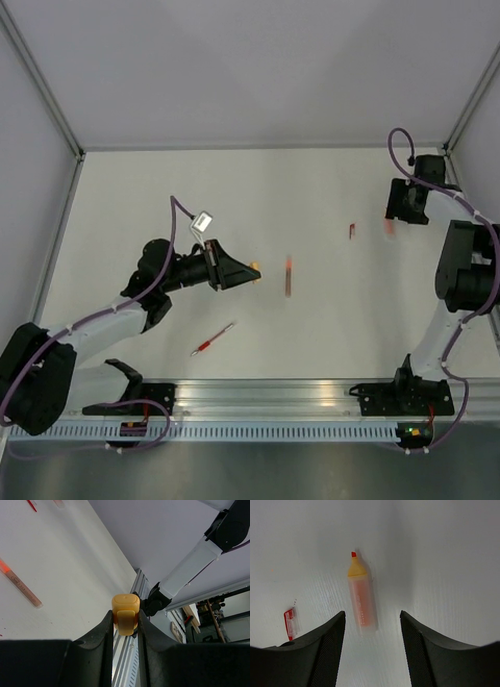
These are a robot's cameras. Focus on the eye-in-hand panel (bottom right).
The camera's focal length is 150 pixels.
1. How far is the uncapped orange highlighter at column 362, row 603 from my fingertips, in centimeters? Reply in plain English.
Straight-line range from the fingertips to the uncapped orange highlighter at column 362, row 603: 4.1 cm.
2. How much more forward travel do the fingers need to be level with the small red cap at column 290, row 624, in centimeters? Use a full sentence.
The gripper's remaining advance to be level with the small red cap at column 290, row 624 is 2.0 cm.
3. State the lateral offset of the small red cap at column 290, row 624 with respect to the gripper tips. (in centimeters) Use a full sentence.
The side offset from the fingertips to the small red cap at column 290, row 624 works out to 11.0 cm left.
